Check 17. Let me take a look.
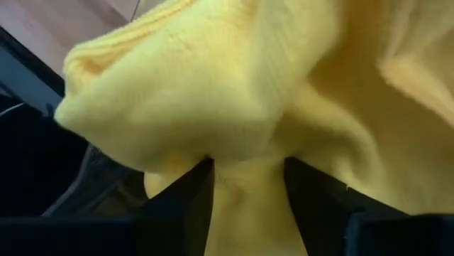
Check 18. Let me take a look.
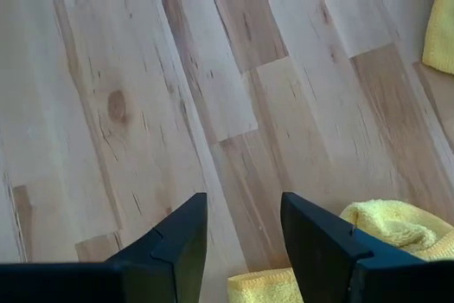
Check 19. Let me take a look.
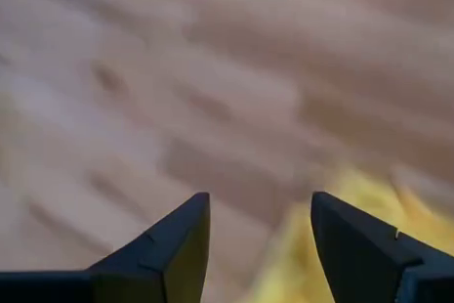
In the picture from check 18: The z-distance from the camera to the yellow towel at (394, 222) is 18.5 cm.
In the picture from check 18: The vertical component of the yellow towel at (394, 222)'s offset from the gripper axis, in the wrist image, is 5.1 cm down.
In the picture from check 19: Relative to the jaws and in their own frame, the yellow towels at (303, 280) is 4.6 cm right, 14.2 cm down and 11.8 cm forward.
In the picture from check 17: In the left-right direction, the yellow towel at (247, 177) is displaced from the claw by 0.3 cm left.
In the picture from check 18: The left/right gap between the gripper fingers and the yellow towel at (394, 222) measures 10.4 cm right.
